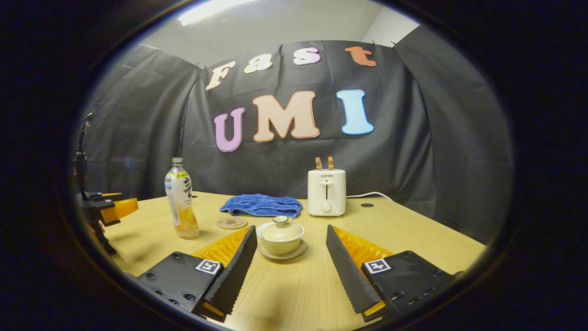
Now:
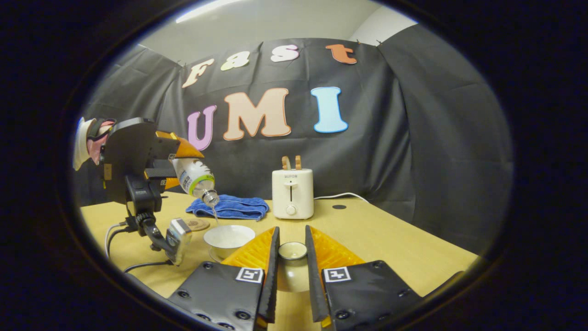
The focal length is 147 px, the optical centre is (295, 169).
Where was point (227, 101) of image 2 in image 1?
[256, 103]
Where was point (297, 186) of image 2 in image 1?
[333, 185]
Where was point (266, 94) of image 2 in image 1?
[293, 97]
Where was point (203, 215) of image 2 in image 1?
[239, 213]
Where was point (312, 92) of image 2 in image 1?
[338, 94]
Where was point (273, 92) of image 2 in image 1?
[300, 95]
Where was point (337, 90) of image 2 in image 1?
[361, 93]
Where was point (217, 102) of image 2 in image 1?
[244, 105]
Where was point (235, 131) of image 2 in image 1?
[265, 132]
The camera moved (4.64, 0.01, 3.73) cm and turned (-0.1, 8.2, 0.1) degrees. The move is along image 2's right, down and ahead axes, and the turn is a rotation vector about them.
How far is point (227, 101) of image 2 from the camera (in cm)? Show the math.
In image 1: (256, 103)
Lens distortion: too large to triangulate
Depth ≈ 79.3 cm
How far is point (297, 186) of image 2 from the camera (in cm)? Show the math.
In image 1: (333, 185)
Lens distortion: small
Without the rotation = (333, 185) rotated by (0.1, -8.2, -0.1) degrees = (311, 184)
Shift in x = 311 - 297 = 14 px
Pixels from centre = 311 - 295 = 16 px
Depth = (focal length * move right - pixels from centre * move ahead) / shift = (147 * 4.64 - 16 * 3.73) / 14 = (682.08 - 59.68) / 14 = 622.4 / 14 = 44.5 cm
